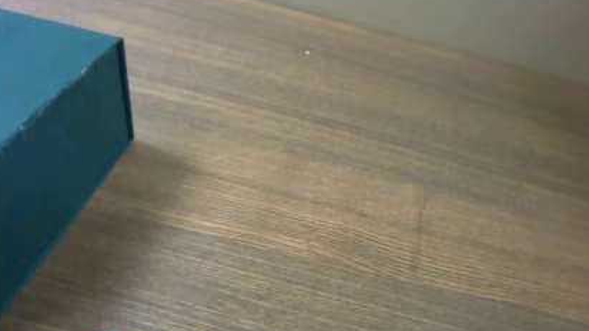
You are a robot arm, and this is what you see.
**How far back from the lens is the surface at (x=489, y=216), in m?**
0.353 m

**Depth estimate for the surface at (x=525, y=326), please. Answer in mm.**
277 mm

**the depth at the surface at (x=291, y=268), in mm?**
290 mm

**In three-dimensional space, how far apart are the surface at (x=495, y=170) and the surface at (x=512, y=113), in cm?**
11.8 cm

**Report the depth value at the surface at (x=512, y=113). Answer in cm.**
48.5 cm

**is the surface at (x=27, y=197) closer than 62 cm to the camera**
yes

